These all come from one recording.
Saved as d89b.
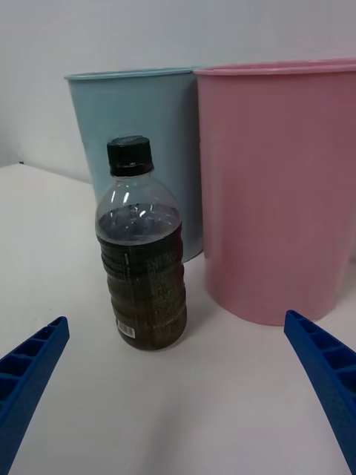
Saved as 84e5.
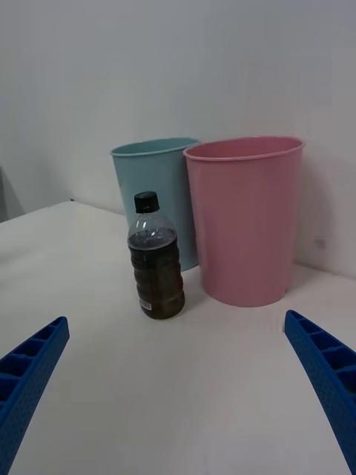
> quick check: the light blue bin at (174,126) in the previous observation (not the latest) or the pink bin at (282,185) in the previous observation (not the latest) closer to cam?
The pink bin.
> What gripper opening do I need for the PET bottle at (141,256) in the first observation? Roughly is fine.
64 millimetres.
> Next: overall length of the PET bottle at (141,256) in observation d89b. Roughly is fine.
185 millimetres.
